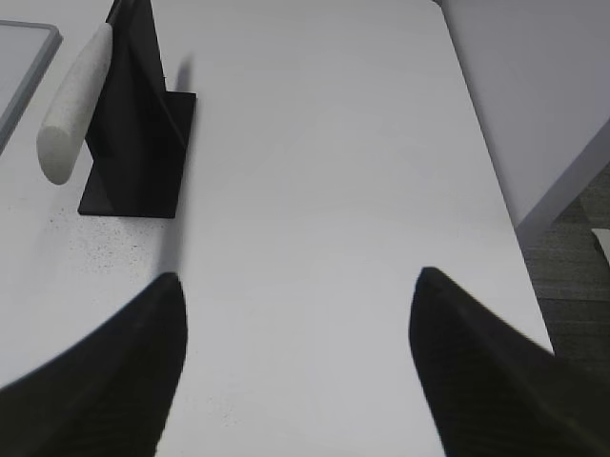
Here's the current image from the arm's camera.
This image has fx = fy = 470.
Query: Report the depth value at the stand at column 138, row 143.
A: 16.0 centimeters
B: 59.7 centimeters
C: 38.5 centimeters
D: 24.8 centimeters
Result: C
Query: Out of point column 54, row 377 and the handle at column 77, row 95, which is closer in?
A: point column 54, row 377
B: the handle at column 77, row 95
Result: A
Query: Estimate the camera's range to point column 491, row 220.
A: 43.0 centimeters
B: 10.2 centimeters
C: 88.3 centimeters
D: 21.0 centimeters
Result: A
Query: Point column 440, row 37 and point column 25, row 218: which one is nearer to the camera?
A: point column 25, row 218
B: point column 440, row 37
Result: A
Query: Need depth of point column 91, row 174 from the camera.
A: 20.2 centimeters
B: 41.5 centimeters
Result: B
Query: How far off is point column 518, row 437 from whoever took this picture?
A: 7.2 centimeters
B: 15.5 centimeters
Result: A
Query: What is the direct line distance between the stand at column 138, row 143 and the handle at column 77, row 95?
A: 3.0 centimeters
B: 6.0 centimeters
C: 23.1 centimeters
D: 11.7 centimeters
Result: D
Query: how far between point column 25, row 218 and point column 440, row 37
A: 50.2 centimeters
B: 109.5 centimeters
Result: A
